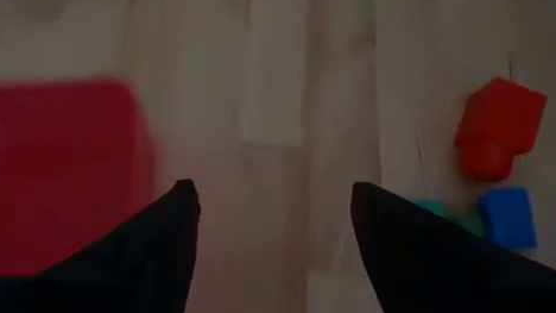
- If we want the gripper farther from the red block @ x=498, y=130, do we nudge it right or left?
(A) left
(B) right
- (A)
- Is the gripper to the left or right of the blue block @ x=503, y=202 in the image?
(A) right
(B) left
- (B)
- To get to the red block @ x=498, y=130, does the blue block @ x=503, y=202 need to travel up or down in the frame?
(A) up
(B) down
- (A)
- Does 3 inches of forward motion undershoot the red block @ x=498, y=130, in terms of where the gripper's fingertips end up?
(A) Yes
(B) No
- (A)
